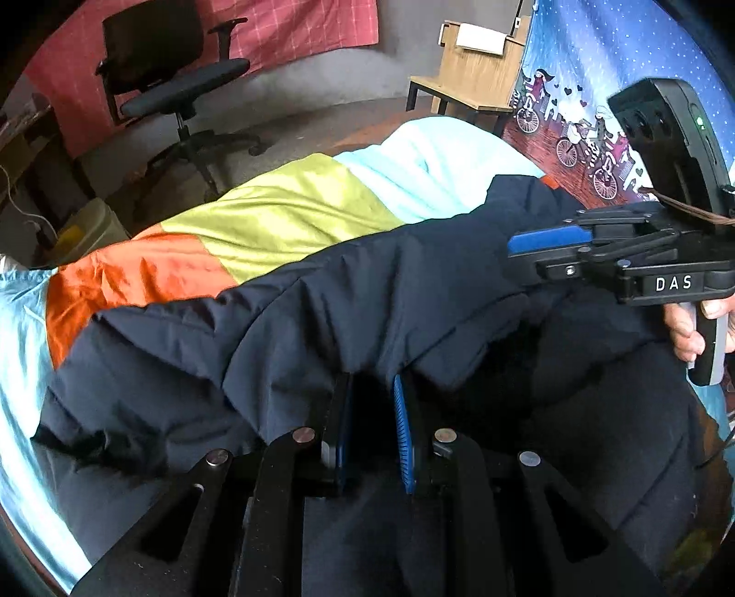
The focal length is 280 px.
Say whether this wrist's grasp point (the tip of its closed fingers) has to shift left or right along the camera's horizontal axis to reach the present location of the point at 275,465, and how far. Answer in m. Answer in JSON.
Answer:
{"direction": "left", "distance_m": 0.023}

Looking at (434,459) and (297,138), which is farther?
(297,138)

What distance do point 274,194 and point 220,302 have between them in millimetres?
147

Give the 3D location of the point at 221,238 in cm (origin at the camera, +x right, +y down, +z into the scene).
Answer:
(-11.9, -5.8, 19.9)

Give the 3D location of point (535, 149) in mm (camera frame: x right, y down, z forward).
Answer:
(590, -572, 757)

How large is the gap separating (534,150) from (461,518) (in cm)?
110.3

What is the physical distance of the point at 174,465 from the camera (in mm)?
93

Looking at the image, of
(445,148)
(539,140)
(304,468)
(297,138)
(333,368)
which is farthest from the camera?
(297,138)

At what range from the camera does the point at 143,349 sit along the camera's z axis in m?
0.109

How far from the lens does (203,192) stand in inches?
35.92

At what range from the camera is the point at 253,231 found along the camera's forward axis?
0.211 m

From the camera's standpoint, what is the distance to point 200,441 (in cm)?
10.0

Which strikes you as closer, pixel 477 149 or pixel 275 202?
pixel 275 202

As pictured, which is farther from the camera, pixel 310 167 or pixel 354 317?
pixel 310 167

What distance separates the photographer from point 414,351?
103 mm

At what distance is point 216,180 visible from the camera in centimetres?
97.3

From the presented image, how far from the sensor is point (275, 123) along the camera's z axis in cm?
127.2

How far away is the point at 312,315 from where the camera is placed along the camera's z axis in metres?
0.108

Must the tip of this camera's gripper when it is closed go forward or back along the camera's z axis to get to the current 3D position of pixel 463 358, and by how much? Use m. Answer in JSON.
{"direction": "back", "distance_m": 0.029}

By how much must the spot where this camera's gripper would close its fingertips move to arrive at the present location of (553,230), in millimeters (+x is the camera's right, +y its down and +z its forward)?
(112, -83, 10)

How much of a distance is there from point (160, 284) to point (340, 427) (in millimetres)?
191

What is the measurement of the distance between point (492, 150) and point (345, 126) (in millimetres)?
1314

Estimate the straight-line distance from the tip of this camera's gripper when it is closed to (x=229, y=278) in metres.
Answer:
0.132

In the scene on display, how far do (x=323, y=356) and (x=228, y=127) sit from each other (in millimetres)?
1648

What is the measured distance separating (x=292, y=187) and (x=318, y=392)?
8.07 inches

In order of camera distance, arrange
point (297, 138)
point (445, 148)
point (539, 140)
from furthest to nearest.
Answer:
point (297, 138), point (539, 140), point (445, 148)

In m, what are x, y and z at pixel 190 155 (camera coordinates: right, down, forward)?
(-0.720, -0.623, 0.840)
